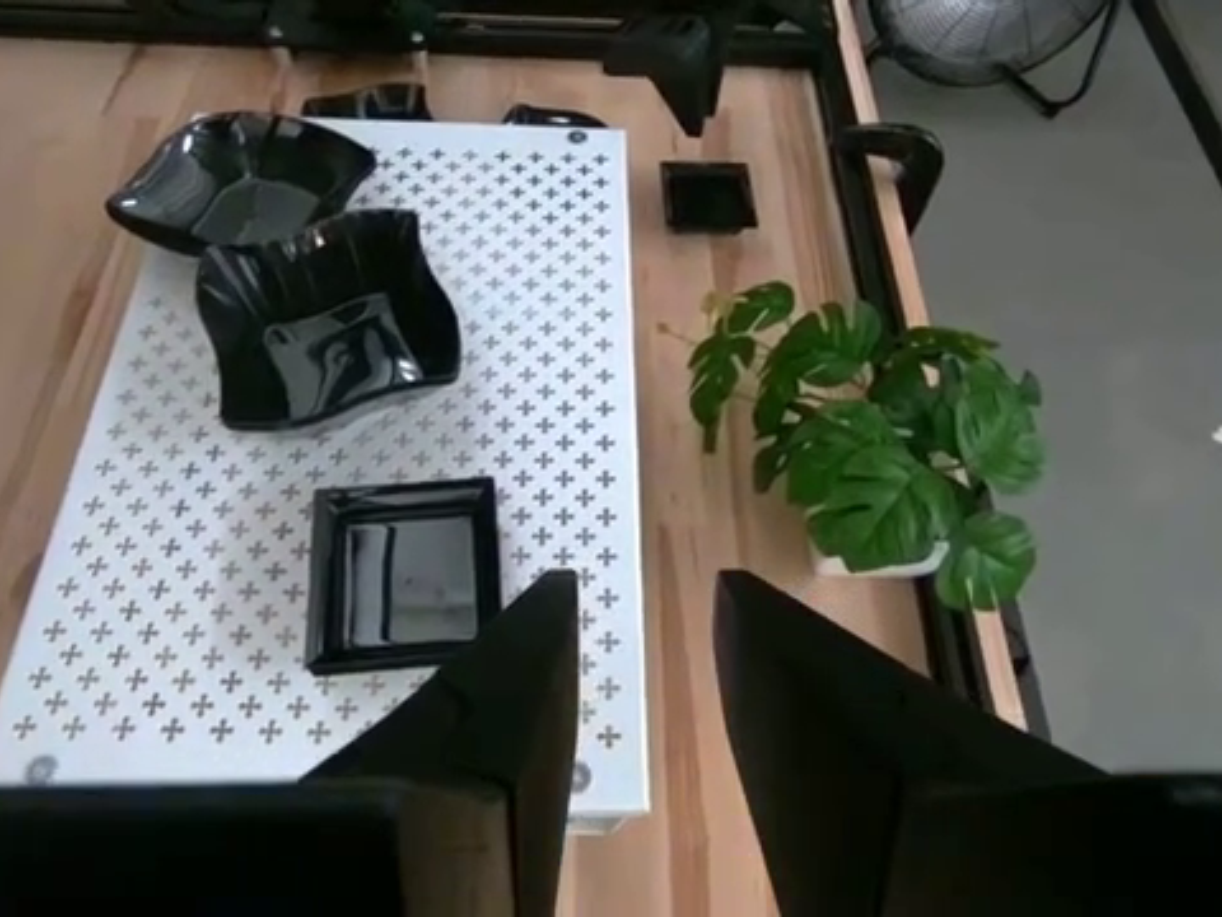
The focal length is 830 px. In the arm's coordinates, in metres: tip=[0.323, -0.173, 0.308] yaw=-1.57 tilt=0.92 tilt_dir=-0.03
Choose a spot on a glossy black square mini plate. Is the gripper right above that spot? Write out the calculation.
Glossy black square mini plate: at (406, 543)
Where the gripper would land: (569, 862)
Gap right in the picture ~ -0.063 m
Gap up in the picture ~ 0.083 m
Picture right, in the arm's axes = (cos(yaw), sin(yaw)) = (cos(-1.57), sin(-1.57)) = (0.001, -1.000)
Picture up, in the arm's axes = (-sin(yaw), cos(yaw)) = (1.000, 0.001)
Move = gap right * picture right + gap up * picture up = -0.063 * (0.001, -1.000) + 0.083 * (1.000, 0.001) = (0.083, 0.063) m
Target = tip + move = (0.323, -0.173) + (0.083, 0.063) = (0.406, -0.110) m
Length of the move = sqrt(0.083**2 + 0.063**2) = 0.104 m
Lined up (within 0.02 m)? 0.104 >= 0.02, so no
